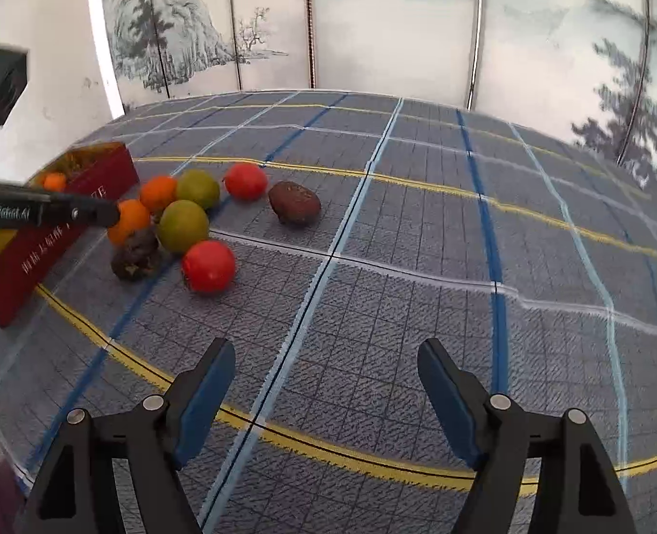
| lens-to-spot at (263, 350) distance | 0.139 m |
| lens-to-spot at (340, 316) distance | 0.152 m |
| lens-to-folding screen at (376, 20) distance | 0.612 m |
| lens-to-spot at (130, 395) distance | 0.116 m |
| lens-to-spot at (215, 57) distance | 1.012 m |
| lens-to-spot at (207, 314) distance | 0.154 m |
| distant one of the spot at (108, 169), the spot at (458, 281) | the spot at (108, 169) |
| measured distance the folding screen at (376, 20) to the spot at (458, 281) | 0.836 m |
